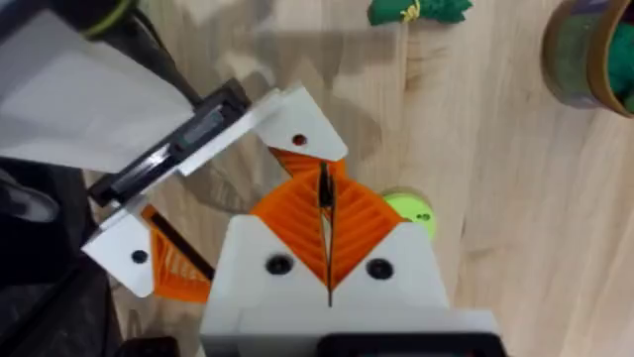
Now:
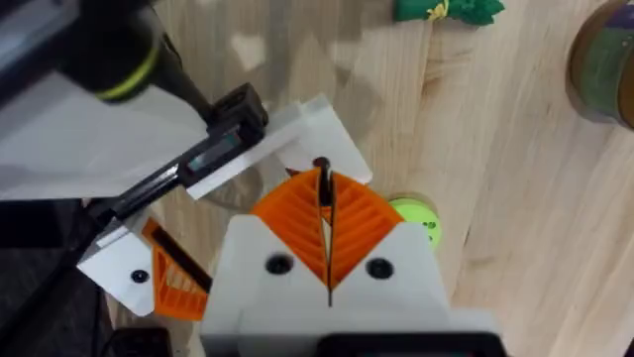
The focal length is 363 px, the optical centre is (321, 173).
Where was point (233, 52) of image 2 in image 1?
[225, 63]
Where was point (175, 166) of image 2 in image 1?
[167, 145]
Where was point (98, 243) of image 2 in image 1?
[101, 226]
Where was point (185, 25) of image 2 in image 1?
[180, 41]
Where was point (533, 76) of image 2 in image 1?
[510, 68]
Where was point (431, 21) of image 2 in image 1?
[406, 22]
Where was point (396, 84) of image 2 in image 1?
[380, 84]
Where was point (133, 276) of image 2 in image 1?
[133, 256]
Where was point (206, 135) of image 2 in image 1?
[192, 115]
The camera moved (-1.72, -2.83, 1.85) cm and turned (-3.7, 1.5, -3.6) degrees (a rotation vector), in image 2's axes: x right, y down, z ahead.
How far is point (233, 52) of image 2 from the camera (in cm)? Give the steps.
In image 1: (225, 63)
Lens distortion: small
Without the rotation = (225, 63) rotated by (3.7, -1.5, 3.6) degrees = (221, 30)
Shift in y = 30 - 52 = -22 px
Pixels from centre = 30 - 173 = -143 px
Depth = (focal length * move down - pixels from centre * move ahead) / shift = (363 * (-2.83) - (-143) * 1.85) / (-22) = (-1027.29 - (-264.55)) / (-22) = -762.74 / (-22) = 34.7 cm
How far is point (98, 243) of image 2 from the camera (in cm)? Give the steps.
In image 1: (101, 226)
Lens distortion: small
Without the rotation = (101, 226) rotated by (3.7, -1.5, 3.6) degrees = (87, 189)
Shift in y = 189 - 243 = -54 px
Pixels from centre = 189 - 173 = 16 px
Depth = (focal length * move down - pixels from centre * move ahead) / shift = (363 * (-2.83) - 16 * 1.85) / (-54) = (-1027.29 - 29.6) / (-54) = -1056.89 / (-54) = 19.6 cm
